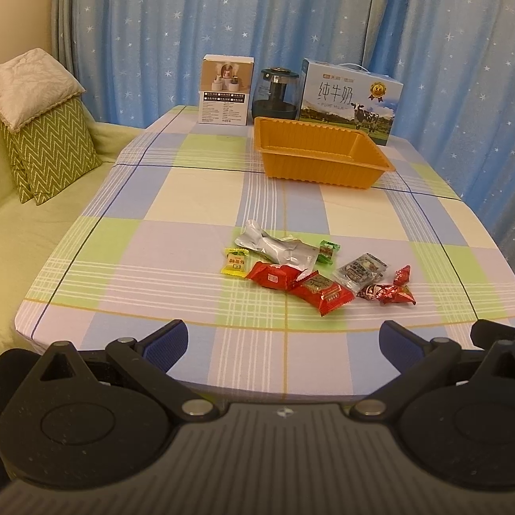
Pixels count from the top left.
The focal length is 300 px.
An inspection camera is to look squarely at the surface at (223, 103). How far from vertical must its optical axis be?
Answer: 88 degrees
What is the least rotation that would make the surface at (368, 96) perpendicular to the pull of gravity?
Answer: 87 degrees
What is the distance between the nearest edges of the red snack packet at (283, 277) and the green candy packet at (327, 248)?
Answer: 5 centimetres
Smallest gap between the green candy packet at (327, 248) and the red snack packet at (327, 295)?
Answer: 4 centimetres
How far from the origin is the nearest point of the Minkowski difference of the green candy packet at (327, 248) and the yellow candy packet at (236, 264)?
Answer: 10 centimetres
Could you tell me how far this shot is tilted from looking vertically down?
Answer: 45 degrees
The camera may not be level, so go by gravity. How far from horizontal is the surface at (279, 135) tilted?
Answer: 81 degrees
